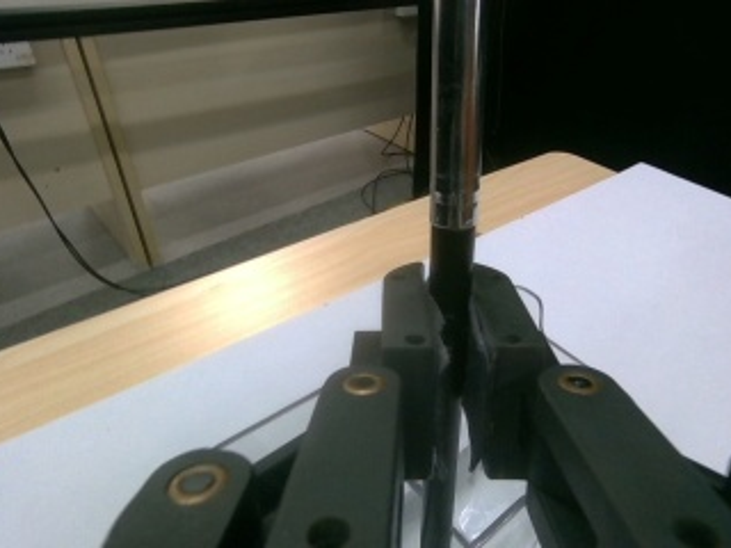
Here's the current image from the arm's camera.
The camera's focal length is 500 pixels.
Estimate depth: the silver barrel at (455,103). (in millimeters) Around 79 millimeters.
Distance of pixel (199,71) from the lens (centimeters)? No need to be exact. Around 129 centimeters.
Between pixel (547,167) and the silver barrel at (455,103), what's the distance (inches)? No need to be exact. Around 21 inches.
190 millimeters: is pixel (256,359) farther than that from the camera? Yes.
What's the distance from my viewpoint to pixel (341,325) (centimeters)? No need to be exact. Around 31 centimeters.
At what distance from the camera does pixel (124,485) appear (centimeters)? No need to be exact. Around 23 centimeters.
